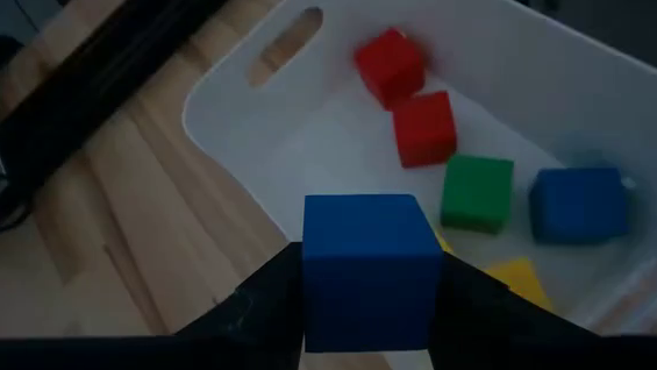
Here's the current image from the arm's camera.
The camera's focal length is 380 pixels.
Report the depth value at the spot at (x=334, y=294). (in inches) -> Around 3in.
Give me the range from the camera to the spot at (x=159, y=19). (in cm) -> Around 33cm.
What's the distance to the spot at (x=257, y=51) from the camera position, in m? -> Around 0.20m.
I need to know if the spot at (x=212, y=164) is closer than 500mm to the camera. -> Yes.
